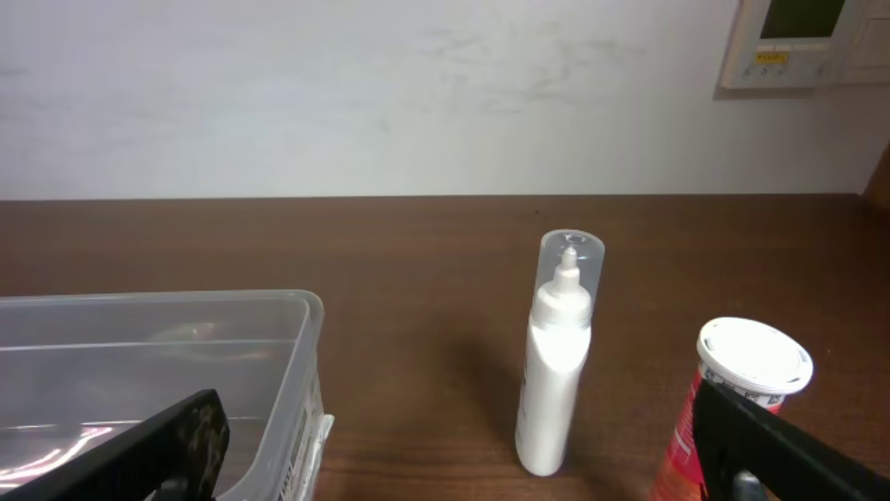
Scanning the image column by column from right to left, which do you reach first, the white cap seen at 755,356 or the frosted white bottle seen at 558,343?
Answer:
The white cap
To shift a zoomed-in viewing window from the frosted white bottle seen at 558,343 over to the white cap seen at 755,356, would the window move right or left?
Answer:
Right
